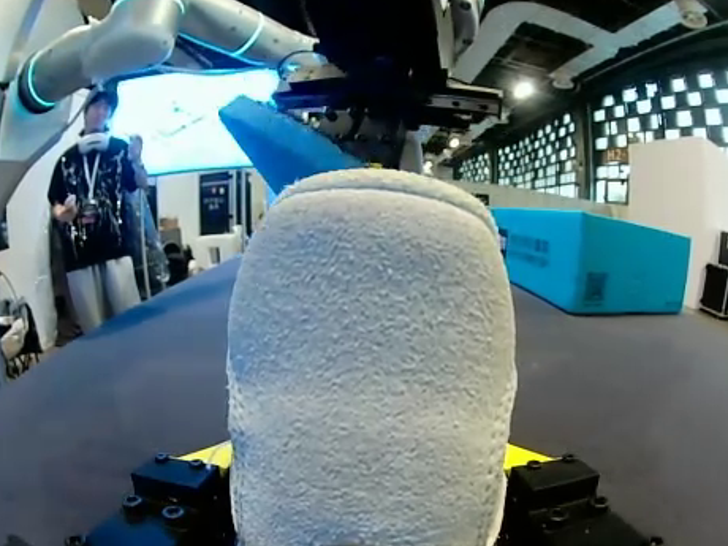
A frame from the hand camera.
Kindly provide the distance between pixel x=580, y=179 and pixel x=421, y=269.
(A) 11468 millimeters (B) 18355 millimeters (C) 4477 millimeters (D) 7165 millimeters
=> D
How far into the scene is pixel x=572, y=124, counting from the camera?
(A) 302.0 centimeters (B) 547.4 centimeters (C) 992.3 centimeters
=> B
